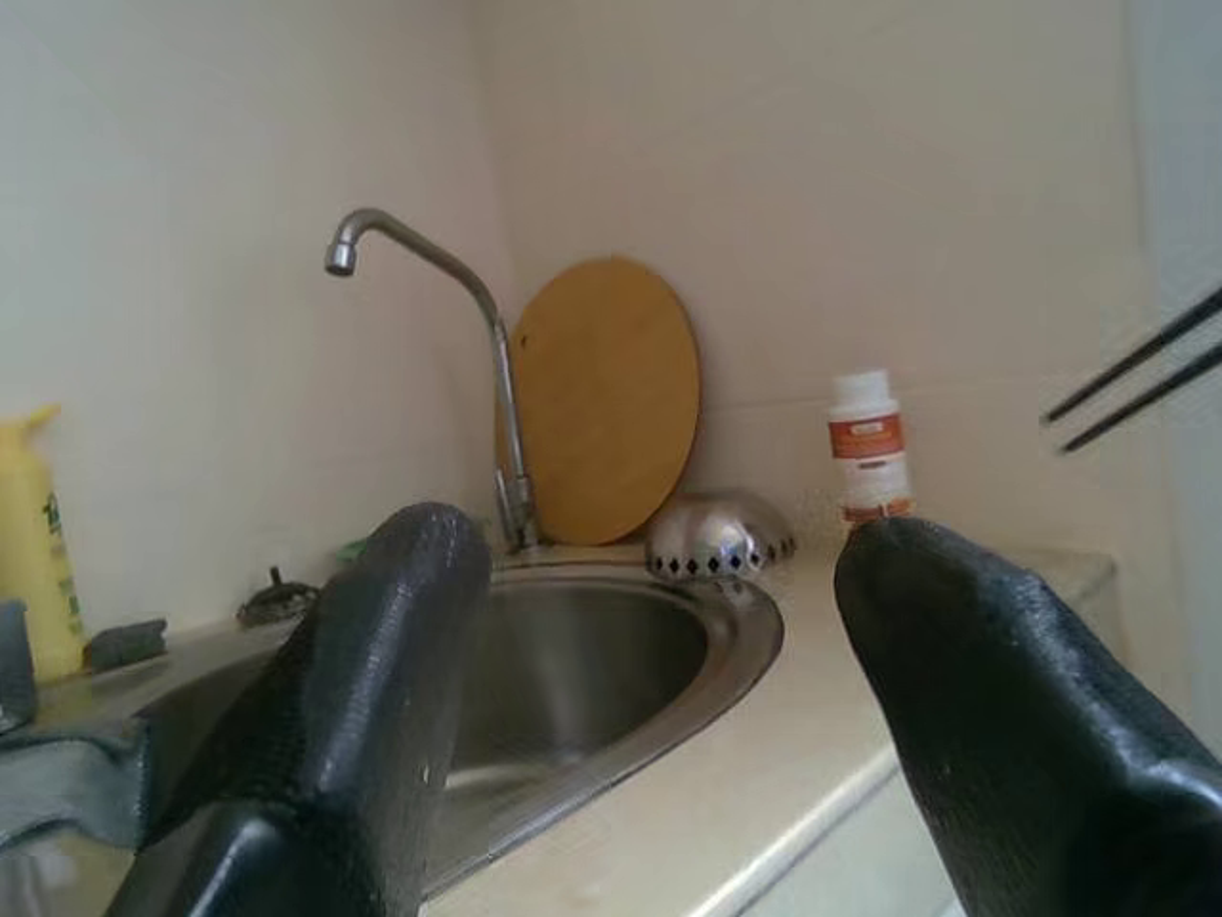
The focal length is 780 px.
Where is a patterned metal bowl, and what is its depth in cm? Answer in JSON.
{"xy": [715, 539], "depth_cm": 58.7}
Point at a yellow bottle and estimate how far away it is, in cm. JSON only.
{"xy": [39, 547], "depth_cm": 56.9}
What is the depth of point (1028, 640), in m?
0.066
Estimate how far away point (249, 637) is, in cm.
61.4
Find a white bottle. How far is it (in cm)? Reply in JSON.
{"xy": [869, 446], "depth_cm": 52.9}
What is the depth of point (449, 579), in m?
0.085
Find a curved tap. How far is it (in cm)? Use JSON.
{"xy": [503, 371], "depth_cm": 80.9}
